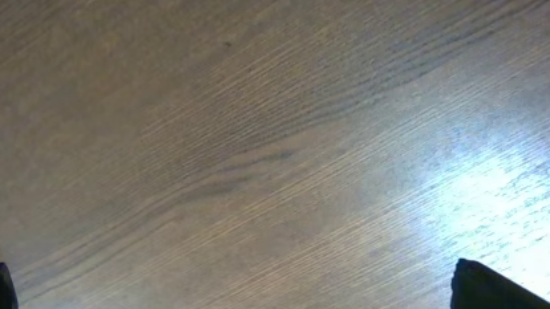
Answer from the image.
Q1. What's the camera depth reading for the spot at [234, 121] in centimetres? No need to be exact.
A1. 31 cm.

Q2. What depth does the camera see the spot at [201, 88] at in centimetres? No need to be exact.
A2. 30 cm.

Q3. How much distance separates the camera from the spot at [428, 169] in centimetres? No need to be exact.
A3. 33 cm.

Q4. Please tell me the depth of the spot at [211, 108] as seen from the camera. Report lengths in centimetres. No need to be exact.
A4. 31 cm.

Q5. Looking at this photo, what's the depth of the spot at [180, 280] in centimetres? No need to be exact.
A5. 34 cm.

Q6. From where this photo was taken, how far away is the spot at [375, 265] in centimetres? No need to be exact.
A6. 35 cm.

